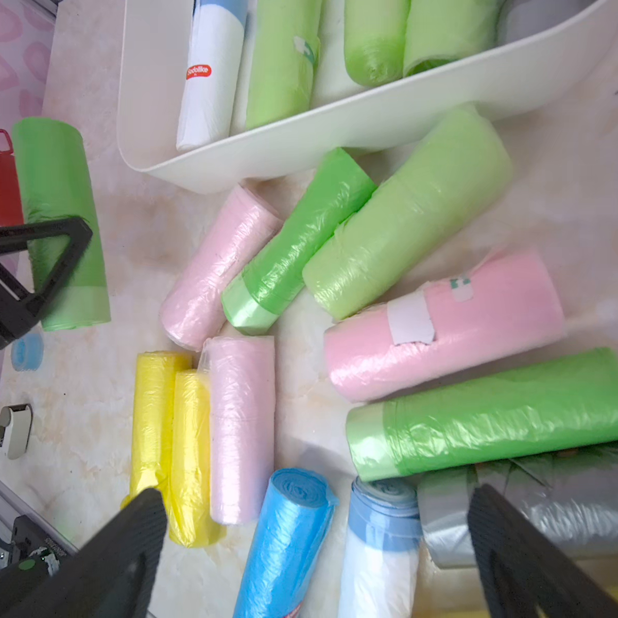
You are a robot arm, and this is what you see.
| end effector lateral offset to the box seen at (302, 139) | 7 mm left |
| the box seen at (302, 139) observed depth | 234 mm |
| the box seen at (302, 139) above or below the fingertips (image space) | above |
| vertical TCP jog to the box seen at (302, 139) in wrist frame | 79 mm up |
